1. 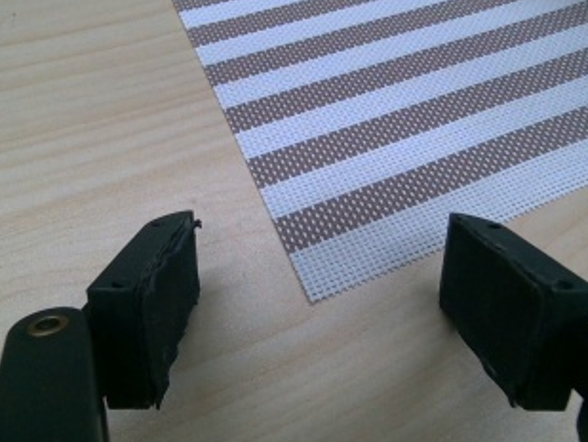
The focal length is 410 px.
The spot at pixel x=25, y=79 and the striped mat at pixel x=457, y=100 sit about 15.2 centimetres from each other.
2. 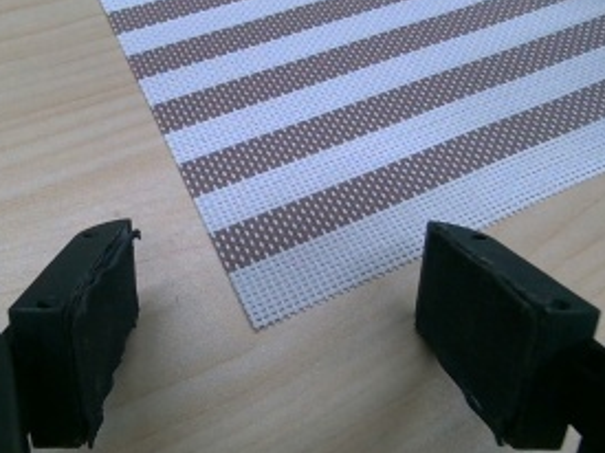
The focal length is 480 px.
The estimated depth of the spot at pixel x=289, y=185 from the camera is 12.5 centimetres.
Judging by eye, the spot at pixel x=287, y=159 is 12.9 centimetres from the camera.
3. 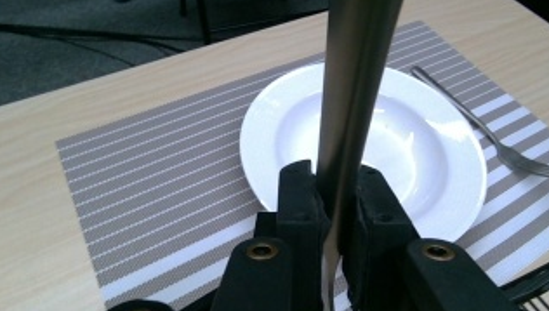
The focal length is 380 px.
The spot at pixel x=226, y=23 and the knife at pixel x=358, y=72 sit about 150.0 centimetres from each other.
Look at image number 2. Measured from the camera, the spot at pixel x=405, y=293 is 11.4 centimetres away.
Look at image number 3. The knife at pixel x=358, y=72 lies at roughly 6.4 centimetres from the camera.
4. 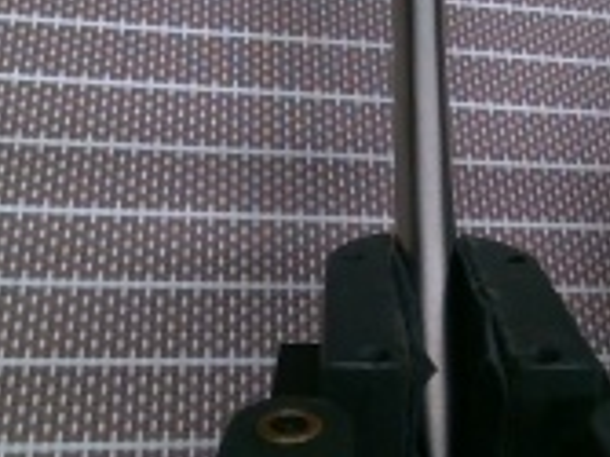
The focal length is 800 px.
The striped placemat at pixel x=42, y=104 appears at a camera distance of 14.0 centimetres.
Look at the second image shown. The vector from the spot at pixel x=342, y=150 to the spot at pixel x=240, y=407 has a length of 7.2 centimetres.
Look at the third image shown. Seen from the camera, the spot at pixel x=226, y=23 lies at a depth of 147.1 centimetres.
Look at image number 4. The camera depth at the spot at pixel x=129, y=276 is 12.8 centimetres.
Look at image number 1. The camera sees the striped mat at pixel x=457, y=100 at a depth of 14.2 centimetres.
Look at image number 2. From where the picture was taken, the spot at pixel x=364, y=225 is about 12.1 centimetres away.
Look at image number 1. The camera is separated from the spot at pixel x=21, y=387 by 5.1 centimetres.
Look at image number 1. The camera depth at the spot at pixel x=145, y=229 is 8.4 centimetres.
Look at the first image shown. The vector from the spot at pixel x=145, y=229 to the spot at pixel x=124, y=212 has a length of 3.9 centimetres.
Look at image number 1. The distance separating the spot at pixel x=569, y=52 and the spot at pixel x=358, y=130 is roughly 9.2 centimetres.
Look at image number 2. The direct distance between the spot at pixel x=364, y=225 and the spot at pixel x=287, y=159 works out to 2.7 centimetres.
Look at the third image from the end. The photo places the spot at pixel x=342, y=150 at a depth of 13.3 centimetres.
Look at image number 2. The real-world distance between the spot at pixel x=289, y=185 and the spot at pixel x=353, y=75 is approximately 4.6 centimetres.
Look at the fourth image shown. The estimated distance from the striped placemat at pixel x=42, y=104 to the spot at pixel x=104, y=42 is 1.7 centimetres.
